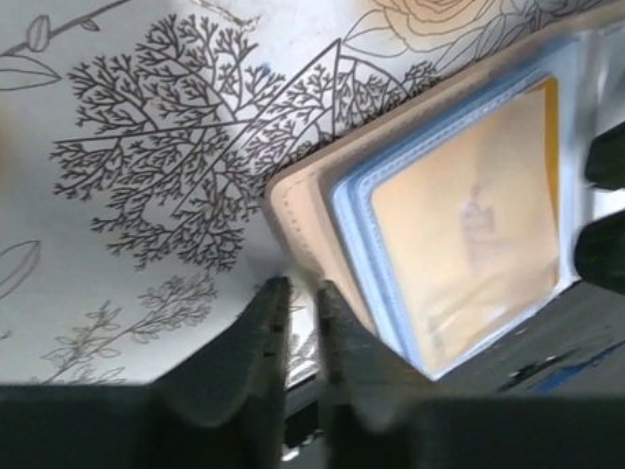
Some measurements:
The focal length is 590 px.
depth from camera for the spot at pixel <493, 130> 0.140 m.
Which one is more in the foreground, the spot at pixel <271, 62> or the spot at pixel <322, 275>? It's the spot at pixel <271, 62>.
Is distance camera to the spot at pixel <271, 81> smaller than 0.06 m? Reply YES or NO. NO
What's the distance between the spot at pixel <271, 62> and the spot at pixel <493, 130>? Estimated: 0.058 m.
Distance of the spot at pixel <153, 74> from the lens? About 0.104 m from the camera.
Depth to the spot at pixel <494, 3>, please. The spot at pixel <494, 3> sits about 0.127 m away.
